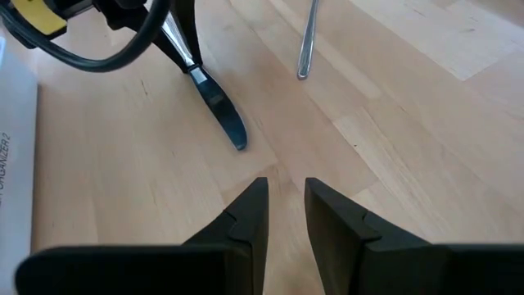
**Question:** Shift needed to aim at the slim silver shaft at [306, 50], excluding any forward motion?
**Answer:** Right 3.1 cm, then up 5.3 cm

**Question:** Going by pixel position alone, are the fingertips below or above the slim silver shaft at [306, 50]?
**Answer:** Below

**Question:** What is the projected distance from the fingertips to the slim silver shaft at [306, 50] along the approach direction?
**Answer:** 15.8 cm

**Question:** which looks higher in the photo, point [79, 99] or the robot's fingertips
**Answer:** Point [79, 99]

